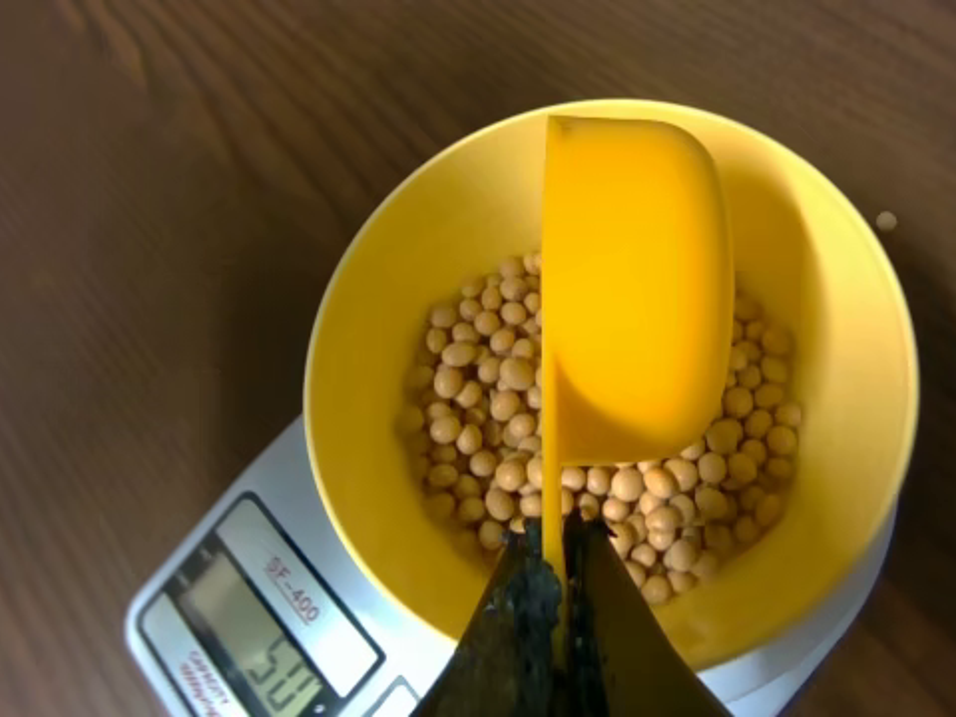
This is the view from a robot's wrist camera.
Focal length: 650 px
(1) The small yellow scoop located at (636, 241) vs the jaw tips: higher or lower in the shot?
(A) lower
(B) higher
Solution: (B) higher
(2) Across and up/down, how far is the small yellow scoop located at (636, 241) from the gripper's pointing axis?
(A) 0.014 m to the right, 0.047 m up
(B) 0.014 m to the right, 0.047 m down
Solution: (A) 0.014 m to the right, 0.047 m up
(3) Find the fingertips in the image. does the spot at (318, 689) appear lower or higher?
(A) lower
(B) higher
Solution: (A) lower
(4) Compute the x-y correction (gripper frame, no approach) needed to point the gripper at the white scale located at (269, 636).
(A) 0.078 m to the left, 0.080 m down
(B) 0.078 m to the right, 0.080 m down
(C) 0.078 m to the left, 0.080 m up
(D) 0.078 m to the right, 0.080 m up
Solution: (A) 0.078 m to the left, 0.080 m down
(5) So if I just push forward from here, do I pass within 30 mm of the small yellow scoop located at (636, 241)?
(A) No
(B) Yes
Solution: (A) No
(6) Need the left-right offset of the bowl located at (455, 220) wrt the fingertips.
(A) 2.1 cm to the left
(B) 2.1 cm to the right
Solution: (A) 2.1 cm to the left
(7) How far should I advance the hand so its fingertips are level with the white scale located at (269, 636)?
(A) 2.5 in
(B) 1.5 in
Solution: (A) 2.5 in
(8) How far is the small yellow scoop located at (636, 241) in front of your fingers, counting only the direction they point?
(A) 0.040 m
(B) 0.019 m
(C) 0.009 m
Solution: (B) 0.019 m
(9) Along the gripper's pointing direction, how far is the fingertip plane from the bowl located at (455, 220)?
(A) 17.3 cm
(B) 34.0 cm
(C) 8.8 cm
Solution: (C) 8.8 cm
